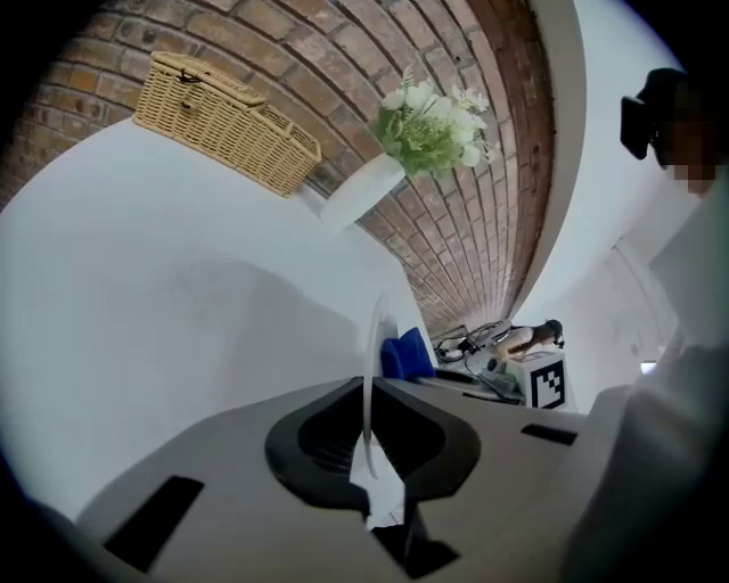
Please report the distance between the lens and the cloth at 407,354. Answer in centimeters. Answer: 18.1 cm.
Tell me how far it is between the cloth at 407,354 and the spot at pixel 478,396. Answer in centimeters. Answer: 8.9 cm.
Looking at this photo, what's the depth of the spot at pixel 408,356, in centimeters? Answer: 18.0 cm.
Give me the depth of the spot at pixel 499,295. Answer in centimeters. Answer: 138.3 cm.
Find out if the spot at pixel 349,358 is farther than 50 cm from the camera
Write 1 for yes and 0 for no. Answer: 0
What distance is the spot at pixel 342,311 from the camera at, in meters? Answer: 0.259 m.
